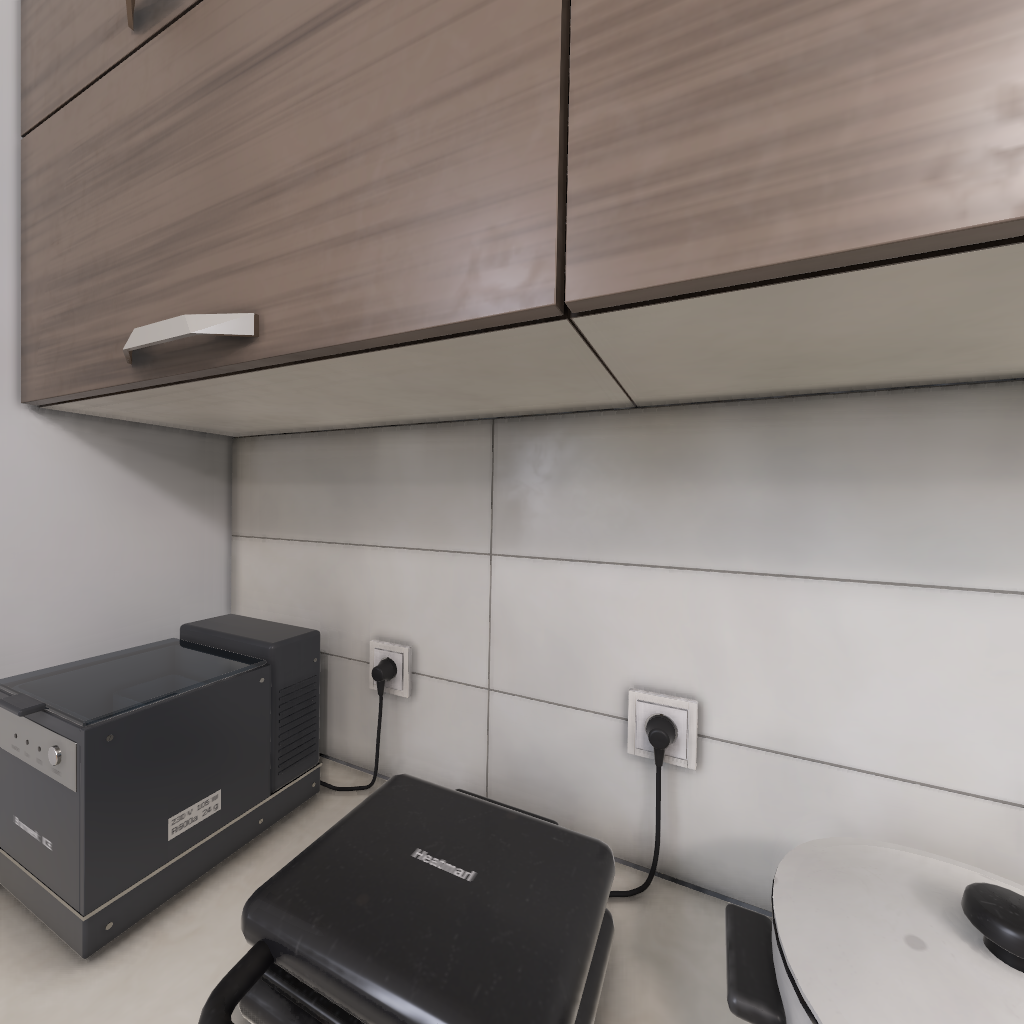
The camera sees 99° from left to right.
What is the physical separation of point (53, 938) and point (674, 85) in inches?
37.53

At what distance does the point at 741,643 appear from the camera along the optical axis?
52.8 cm

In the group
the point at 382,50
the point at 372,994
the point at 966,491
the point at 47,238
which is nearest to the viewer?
the point at 372,994

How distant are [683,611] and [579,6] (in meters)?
0.558

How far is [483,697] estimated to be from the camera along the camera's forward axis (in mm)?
677

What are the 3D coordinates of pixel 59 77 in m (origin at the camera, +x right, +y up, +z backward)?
(-0.607, 0.583, -0.586)

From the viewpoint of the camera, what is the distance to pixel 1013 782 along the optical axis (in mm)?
429

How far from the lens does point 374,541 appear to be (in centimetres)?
76.6

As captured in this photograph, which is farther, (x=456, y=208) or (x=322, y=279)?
(x=322, y=279)

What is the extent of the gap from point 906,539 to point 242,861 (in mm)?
892

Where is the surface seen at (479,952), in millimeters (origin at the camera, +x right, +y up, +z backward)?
(-26, -351, -348)

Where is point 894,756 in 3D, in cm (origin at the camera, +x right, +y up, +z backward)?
(40.9, -26.1, -46.8)

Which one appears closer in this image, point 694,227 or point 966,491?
point 694,227

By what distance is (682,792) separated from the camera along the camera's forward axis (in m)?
0.557

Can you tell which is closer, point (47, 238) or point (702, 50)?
point (702, 50)

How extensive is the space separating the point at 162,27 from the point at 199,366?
390 mm

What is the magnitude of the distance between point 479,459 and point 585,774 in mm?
478

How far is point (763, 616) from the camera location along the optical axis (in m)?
0.518

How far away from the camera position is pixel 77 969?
44.1 centimetres

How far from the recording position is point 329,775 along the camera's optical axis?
76.1cm

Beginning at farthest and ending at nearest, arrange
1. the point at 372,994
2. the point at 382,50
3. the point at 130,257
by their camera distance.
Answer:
the point at 130,257 → the point at 382,50 → the point at 372,994

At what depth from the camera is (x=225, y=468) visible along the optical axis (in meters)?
0.920

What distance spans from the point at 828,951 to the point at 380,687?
60.9 centimetres
